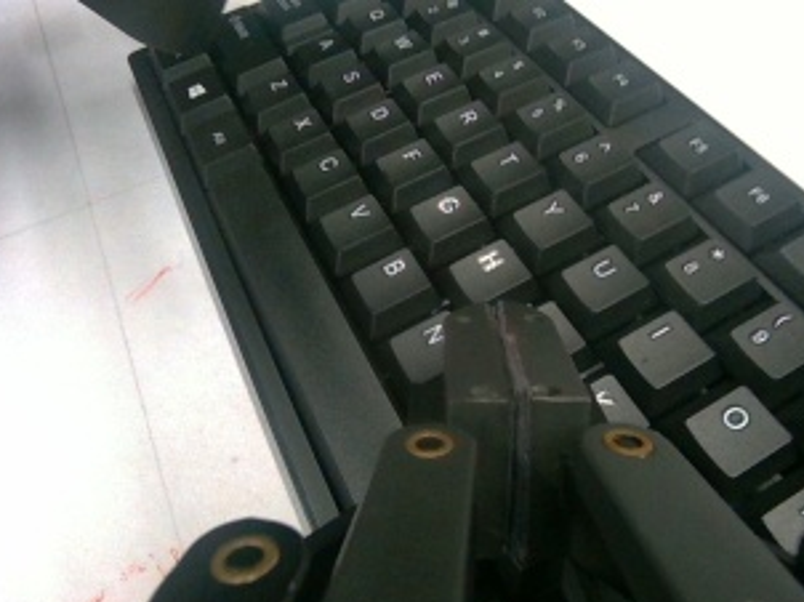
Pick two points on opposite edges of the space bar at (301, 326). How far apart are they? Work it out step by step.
Real size ≈ 1.6 cm
Edges: (269, 341), (339, 310)
Size in the image = √((339 − 269)² + (341 − 310)²) = 77 px
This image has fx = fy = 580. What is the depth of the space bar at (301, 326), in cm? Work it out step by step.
Distance from the camera = focal length × real size ÷ size in the image = 580 × 1.6 ÷ 77 = 12.1 cm
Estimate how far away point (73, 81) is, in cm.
20.3
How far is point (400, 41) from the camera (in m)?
0.17
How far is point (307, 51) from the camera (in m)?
0.17
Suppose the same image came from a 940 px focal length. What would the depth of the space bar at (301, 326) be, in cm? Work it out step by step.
Distance from the camera = focal length × real size ÷ size in the image = 940 × 1.6 ÷ 77 = 19.5 cm
